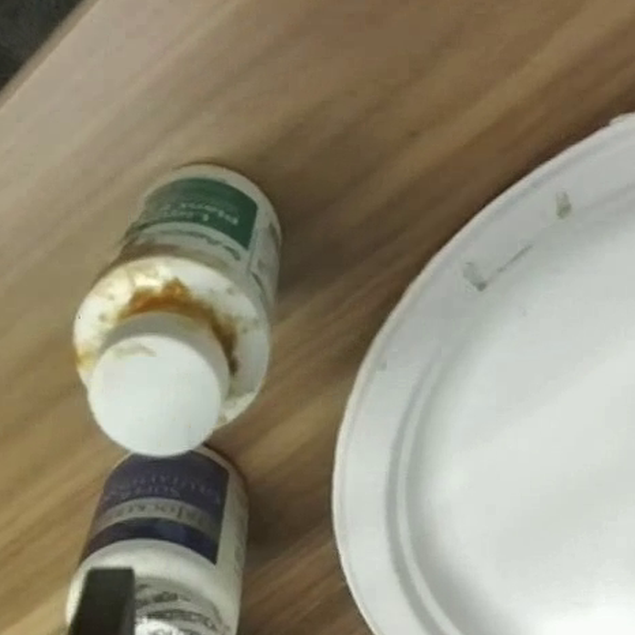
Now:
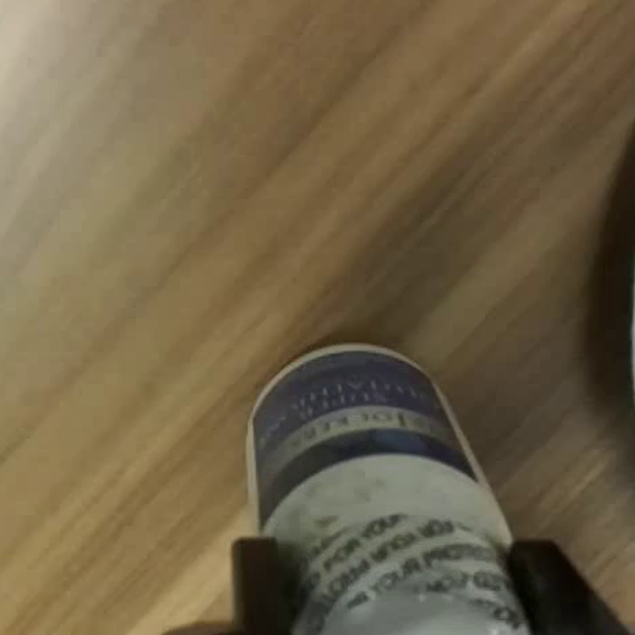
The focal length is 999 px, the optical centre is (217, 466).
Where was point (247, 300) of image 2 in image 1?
hidden
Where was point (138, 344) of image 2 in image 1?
[37, 436]
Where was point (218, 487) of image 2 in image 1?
[84, 539]
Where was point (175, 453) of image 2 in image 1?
[55, 511]
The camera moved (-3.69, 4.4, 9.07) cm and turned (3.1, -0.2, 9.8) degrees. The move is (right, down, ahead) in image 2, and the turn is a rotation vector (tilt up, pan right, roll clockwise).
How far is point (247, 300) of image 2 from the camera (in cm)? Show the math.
In image 1: hidden, so can't triangulate
Depth by eye ≈ 21.6 cm
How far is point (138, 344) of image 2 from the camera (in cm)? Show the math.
In image 1: (37, 436)
Lens distortion: small
Without the rotation = (37, 436) rotated by (-3.1, 0.2, -9.8) degrees = (43, 521)
Parallax in y = 521 - 344 = 177 px
Pixels from centre = 521 - 466 = 55 px
Depth = (focal length · move down - pixels from centre · move ahead) / parallax = (999 · 4.4 - 55 · 9.07) / 177 = (4395.6 - 498.85) / 177 = 3896.75 / 177 = 22.0 cm
